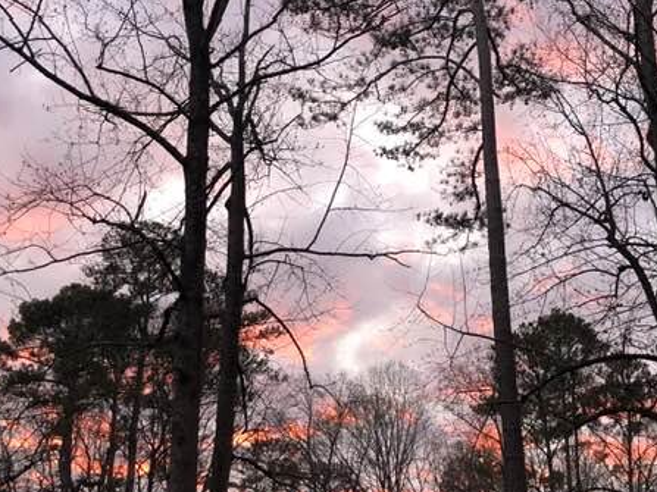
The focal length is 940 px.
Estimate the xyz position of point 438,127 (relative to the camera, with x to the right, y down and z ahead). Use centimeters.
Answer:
(136, -146, 1136)

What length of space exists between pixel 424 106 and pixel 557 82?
257cm

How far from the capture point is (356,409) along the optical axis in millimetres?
24881

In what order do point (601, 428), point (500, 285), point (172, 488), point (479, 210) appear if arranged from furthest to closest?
point (601, 428) > point (479, 210) > point (500, 285) > point (172, 488)

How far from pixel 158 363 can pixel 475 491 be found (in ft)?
25.7

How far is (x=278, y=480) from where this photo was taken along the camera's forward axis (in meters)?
8.54

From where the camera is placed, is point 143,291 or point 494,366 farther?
point 143,291

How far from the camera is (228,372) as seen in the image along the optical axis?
8.89 metres

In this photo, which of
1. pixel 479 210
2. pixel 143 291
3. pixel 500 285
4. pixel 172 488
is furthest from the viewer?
pixel 143 291

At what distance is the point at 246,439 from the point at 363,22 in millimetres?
8557

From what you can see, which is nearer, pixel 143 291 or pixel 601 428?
pixel 143 291

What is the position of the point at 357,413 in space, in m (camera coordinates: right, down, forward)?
(0.82, 4.38, 24.93)

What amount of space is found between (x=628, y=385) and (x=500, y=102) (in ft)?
15.0

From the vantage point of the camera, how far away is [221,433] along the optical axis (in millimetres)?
8731

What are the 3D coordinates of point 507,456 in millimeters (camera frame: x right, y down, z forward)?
(1673, 1946, 8675)

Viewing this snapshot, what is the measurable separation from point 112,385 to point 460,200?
15214mm

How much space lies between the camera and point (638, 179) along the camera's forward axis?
7.49 meters

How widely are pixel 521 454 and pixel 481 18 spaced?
186 inches

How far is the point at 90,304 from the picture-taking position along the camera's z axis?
22349 mm

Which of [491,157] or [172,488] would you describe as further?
[491,157]

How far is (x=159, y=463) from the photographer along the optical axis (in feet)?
62.5

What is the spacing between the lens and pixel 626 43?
25.8 feet

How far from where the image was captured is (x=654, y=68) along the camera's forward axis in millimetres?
7457
